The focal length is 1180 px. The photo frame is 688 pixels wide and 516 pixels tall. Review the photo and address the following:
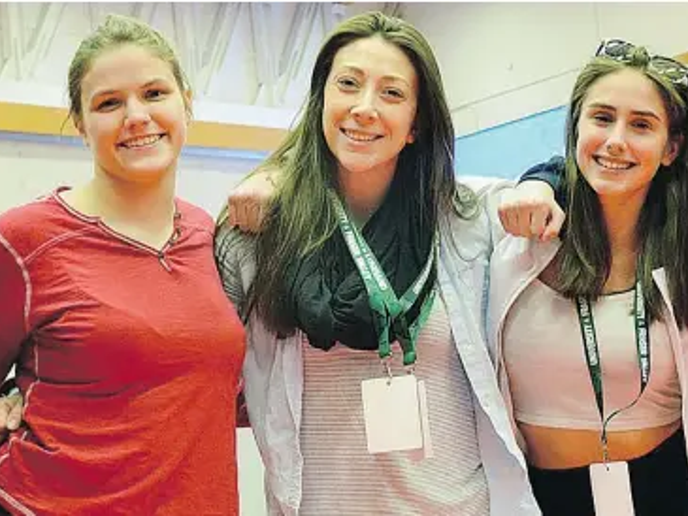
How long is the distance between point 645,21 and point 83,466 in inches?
163

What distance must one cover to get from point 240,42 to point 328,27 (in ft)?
1.90

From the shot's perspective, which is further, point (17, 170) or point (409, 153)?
point (17, 170)

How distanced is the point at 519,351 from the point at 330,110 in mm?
727

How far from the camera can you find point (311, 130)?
2.89m

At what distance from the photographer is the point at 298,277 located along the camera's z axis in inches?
105

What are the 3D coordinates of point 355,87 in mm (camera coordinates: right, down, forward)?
(26, -400, 2766)

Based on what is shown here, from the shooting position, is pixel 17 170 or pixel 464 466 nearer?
pixel 464 466

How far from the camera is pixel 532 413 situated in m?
2.84

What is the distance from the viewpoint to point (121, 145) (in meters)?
2.57

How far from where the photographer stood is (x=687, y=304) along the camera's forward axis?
2.74m

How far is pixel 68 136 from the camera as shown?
5636mm

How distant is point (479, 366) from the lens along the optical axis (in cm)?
267

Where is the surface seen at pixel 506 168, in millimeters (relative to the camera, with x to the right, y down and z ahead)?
(863, -477, 6290)

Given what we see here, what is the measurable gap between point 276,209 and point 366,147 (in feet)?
0.88

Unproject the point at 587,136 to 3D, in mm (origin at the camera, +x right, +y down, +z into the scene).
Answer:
(576, -288, 2801)

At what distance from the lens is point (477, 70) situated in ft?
21.4

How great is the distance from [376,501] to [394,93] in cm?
94

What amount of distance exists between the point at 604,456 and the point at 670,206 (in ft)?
2.03

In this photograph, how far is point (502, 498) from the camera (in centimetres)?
264
